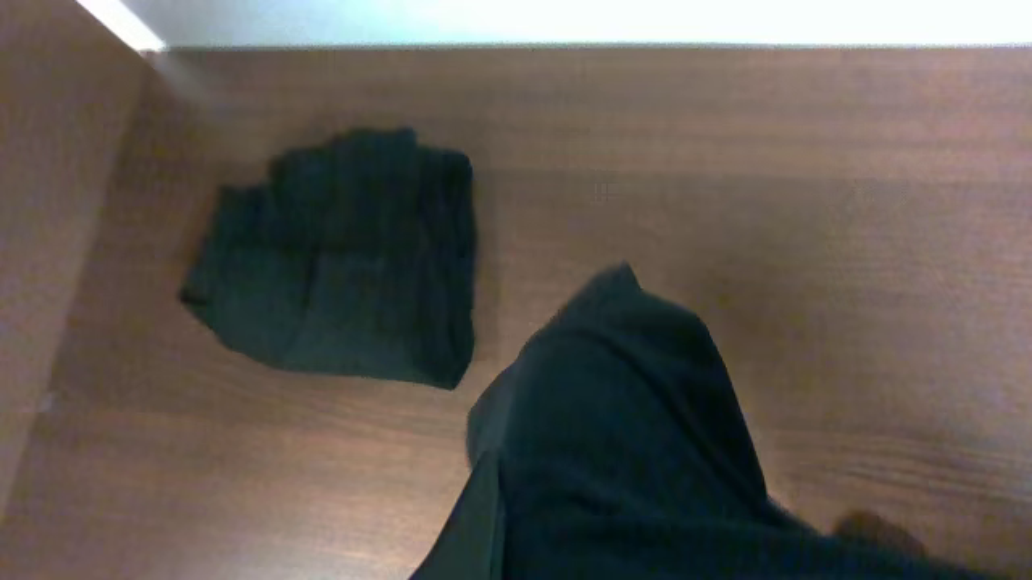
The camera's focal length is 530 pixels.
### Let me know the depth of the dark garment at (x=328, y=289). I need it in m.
0.421m

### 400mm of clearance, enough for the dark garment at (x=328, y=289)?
yes

